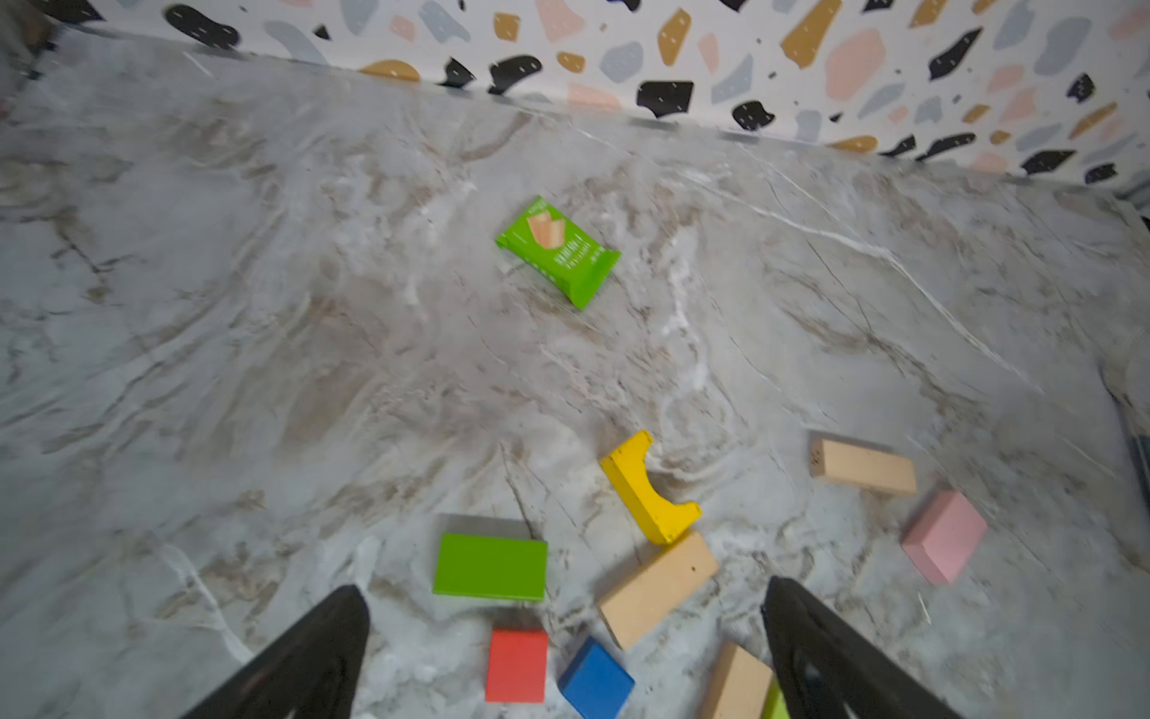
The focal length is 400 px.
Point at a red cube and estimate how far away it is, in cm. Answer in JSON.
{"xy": [517, 660], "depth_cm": 21.2}
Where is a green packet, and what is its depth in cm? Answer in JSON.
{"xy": [545, 238], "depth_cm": 30.4}
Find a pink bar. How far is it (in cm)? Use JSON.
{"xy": [944, 537], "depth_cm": 28.4}
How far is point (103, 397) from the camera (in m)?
0.23
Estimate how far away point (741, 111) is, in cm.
42.1
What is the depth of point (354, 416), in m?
0.25
